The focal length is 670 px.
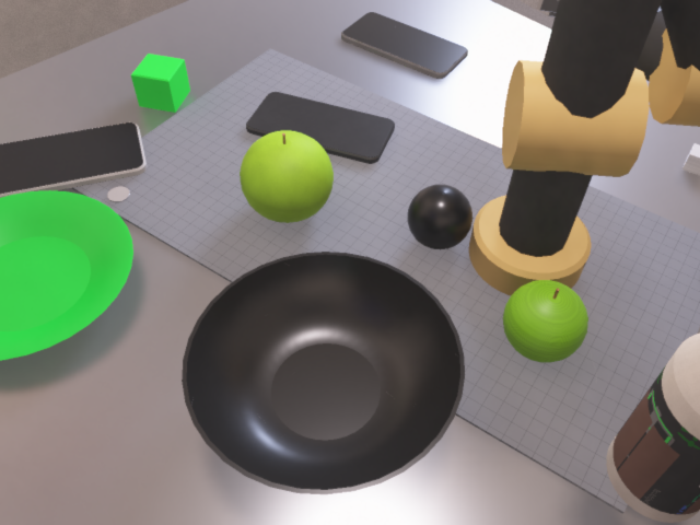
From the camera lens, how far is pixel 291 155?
559 mm

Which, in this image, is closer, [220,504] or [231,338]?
[220,504]

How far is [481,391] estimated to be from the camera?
50.1cm

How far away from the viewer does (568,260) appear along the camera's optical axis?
540mm

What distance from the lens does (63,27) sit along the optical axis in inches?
92.36

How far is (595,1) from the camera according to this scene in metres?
0.380

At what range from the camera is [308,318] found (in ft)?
1.736

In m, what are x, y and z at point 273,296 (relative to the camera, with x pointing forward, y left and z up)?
(0.523, 0.059, -0.027)

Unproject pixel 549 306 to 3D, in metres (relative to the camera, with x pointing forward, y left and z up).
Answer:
(0.481, -0.145, -0.032)

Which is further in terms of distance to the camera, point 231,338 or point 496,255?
point 496,255

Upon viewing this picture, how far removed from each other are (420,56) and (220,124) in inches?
9.91

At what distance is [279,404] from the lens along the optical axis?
0.487 meters

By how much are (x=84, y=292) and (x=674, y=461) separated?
449 mm

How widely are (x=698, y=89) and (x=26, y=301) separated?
0.531 meters

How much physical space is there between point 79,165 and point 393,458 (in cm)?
41.4

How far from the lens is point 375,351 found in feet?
1.694
